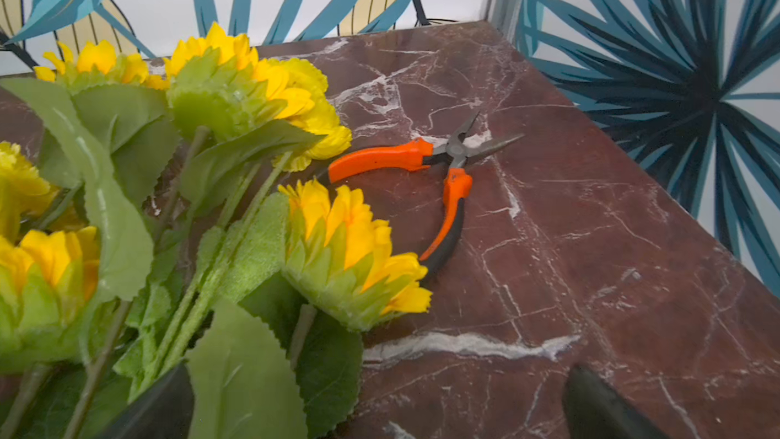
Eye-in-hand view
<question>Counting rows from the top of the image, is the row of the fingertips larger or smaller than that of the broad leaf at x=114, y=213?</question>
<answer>larger</answer>
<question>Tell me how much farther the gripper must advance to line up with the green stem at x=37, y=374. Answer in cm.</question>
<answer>3.9</answer>
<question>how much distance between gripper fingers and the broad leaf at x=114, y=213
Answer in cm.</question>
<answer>11.9</answer>
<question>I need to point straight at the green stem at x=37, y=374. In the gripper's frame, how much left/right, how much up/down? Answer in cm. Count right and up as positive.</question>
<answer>[-14.1, -5.1]</answer>
